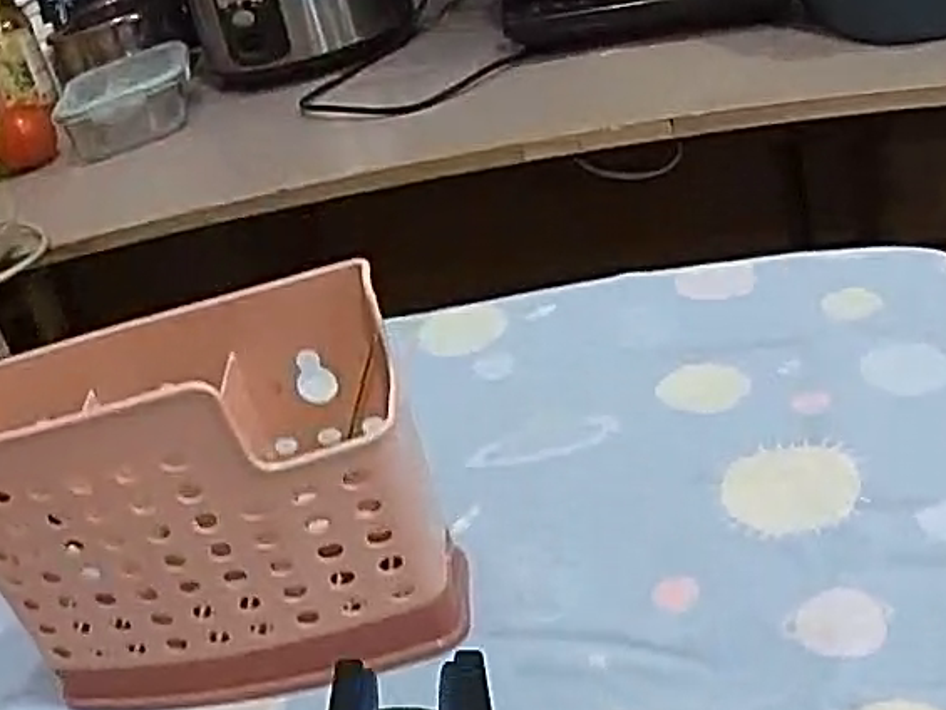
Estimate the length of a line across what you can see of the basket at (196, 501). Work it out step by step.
Actual size ≈ 15.8 cm
Edges: (133, 321), (241, 698)
Size in the image = √((241 - 133)² + (698 - 321)²) = 392 px
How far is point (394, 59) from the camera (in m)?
1.036
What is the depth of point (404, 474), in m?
0.372
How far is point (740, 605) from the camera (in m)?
0.380
